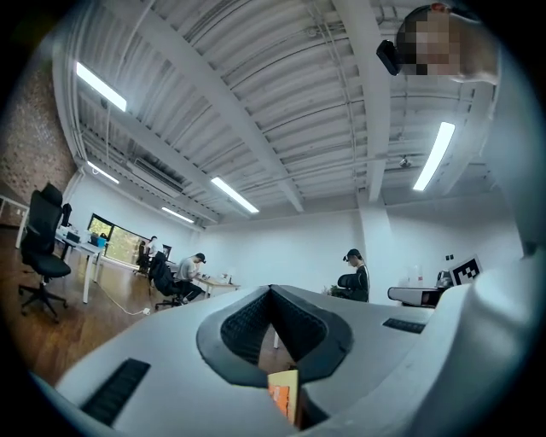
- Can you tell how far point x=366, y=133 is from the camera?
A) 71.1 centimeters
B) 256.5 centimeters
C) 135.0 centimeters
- C
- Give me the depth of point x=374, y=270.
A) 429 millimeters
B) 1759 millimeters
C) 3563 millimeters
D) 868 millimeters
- B
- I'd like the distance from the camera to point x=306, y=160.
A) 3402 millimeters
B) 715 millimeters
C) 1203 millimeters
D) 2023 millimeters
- D
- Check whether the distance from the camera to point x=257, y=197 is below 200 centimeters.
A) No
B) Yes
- A
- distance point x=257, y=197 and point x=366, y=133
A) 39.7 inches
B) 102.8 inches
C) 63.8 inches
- B
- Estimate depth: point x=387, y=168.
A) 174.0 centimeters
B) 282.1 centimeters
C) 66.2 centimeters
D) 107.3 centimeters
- A
